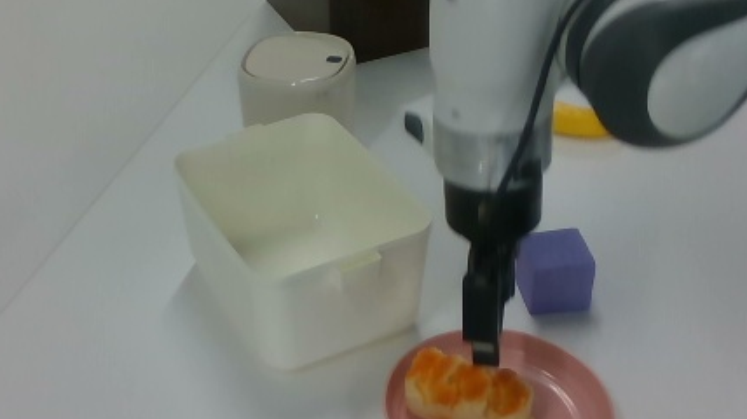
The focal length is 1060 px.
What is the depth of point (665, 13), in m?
0.649
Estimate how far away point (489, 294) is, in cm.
80.3
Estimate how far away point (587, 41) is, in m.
0.695
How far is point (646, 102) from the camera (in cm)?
65.6
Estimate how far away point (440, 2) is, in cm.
72.1
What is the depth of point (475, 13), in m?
0.704
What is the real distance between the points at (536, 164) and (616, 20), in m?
0.131
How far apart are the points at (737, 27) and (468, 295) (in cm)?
27.4
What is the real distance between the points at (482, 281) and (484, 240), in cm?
3.4
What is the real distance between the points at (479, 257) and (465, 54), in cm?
17.8
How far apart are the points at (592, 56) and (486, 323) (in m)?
0.242
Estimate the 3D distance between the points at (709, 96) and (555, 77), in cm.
12.9
